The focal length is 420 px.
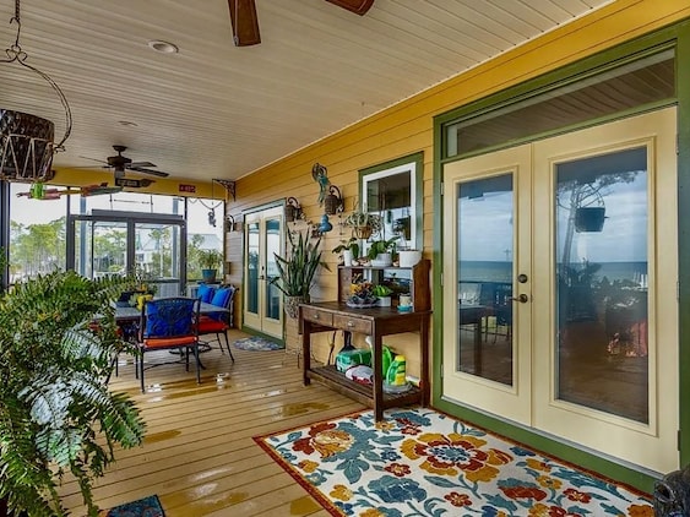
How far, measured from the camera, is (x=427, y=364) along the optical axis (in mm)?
3633

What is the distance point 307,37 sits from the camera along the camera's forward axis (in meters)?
2.80

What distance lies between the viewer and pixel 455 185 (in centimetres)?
341

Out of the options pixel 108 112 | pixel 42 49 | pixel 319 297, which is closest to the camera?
pixel 42 49

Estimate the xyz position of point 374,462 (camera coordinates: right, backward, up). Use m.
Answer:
(0.19, -2.62, -1.28)

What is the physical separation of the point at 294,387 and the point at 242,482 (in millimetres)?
1775

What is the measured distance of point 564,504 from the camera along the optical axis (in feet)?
7.09

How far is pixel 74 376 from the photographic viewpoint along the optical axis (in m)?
1.38

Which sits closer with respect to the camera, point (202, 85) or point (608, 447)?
point (608, 447)

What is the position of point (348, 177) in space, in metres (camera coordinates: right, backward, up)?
(0.04, -4.68, 0.91)

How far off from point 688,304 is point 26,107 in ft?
18.2

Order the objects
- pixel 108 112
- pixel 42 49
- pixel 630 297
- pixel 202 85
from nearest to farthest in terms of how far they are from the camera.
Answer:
1. pixel 630 297
2. pixel 42 49
3. pixel 202 85
4. pixel 108 112

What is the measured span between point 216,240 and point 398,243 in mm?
5280

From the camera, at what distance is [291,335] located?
592 centimetres

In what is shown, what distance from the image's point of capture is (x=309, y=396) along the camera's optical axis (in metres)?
3.92

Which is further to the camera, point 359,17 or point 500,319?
point 500,319

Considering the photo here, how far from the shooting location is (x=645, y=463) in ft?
7.47

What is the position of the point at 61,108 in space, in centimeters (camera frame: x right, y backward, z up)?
(-285, -423, 151)

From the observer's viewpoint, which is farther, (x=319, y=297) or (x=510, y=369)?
(x=319, y=297)

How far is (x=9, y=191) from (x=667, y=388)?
26.1 feet

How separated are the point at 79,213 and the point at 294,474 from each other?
6.53 meters

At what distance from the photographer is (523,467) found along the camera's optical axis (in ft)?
8.39

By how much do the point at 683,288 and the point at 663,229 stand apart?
1.06ft
